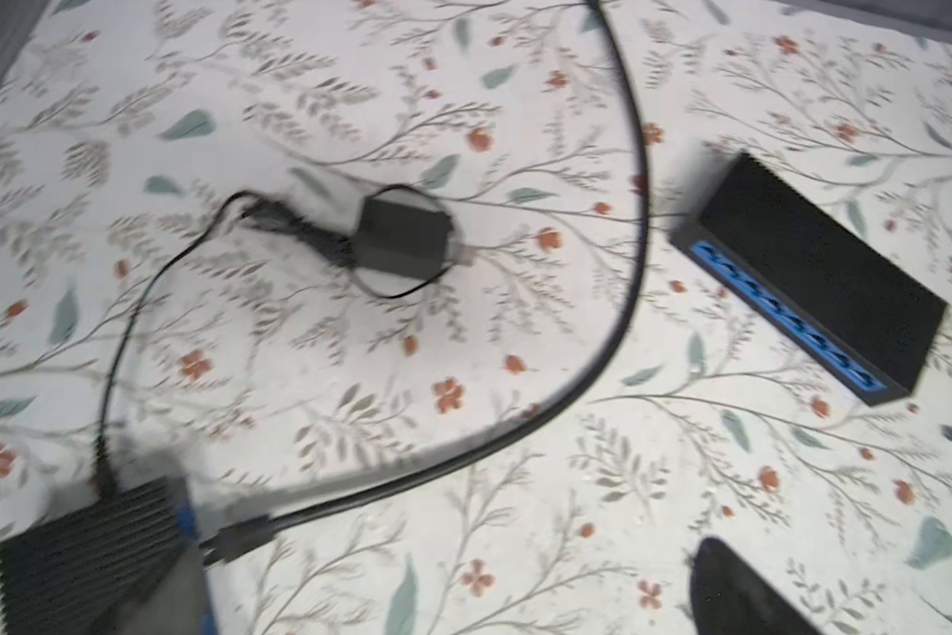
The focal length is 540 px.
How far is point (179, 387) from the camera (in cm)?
26.4
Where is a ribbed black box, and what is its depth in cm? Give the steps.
Pixel: (819, 282)
Edges: (779, 327), (854, 235)
Size in pixels = √((854 − 779)² + (327 − 235)²) = 119 px
Physical size ≈ 6.8 cm
Distance = focal length × physical size / size in pixels = 540 × 6.8 / 119 = 30.9 cm
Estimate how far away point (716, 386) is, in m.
0.298
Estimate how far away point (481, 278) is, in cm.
30.5
